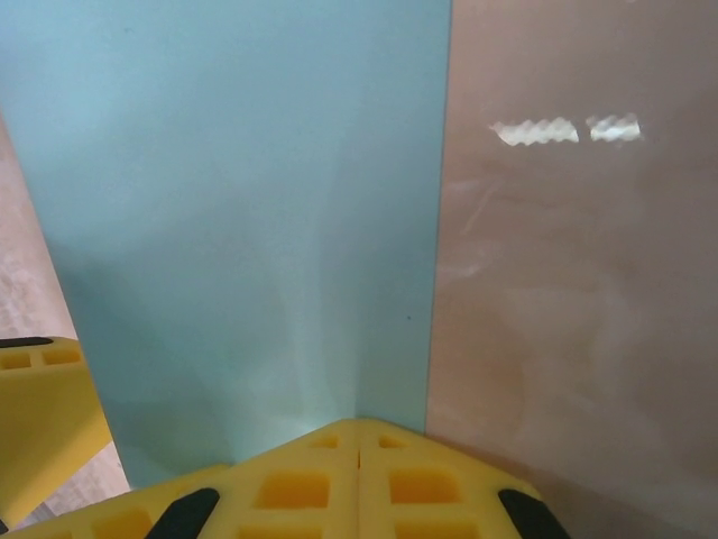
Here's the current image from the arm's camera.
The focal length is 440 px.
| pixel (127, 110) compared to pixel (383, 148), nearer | Pixel (383, 148) |
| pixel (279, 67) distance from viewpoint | 7.2 cm |
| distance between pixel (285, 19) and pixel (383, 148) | 2.6 cm |
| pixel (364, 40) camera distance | 6.3 cm |
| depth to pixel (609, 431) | 6.1 cm |
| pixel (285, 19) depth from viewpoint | 6.8 cm |
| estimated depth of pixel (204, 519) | 5.7 cm |
